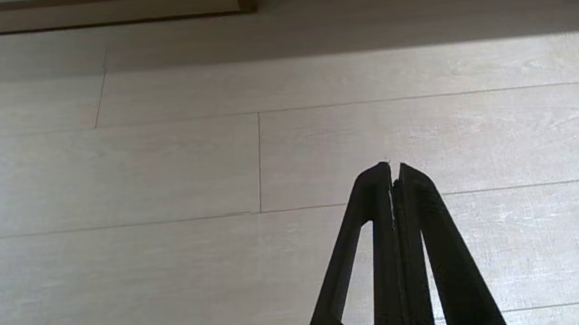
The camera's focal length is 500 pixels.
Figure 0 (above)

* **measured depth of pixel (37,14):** 103.2 centimetres
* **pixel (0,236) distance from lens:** 83.4 centimetres
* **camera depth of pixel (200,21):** 103.4 centimetres
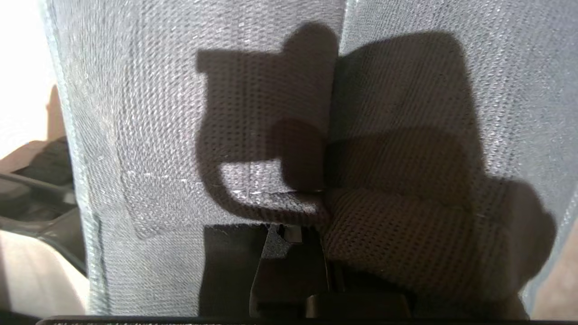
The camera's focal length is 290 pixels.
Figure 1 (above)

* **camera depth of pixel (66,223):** 26.1 centimetres
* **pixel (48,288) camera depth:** 25.5 centimetres
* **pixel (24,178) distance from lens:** 30.6 centimetres
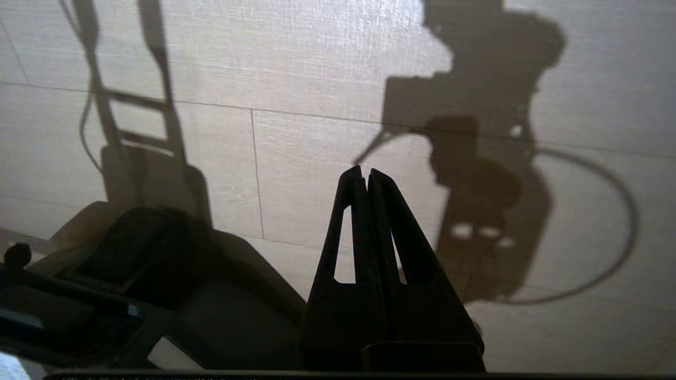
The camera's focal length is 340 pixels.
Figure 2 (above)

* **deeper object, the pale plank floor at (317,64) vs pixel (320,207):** pixel (320,207)
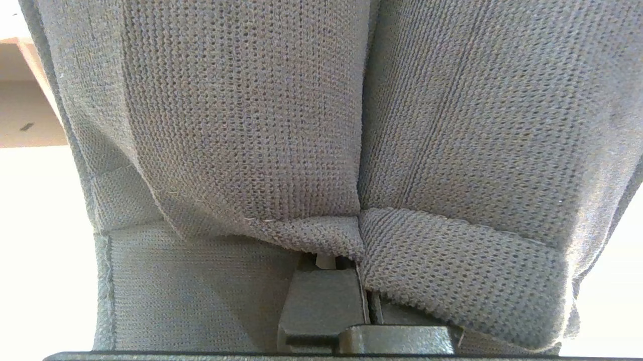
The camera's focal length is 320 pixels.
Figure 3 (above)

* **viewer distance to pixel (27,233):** 86.7 centimetres
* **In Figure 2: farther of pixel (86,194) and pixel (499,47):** pixel (86,194)
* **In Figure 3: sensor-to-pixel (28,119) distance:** 111.2 centimetres
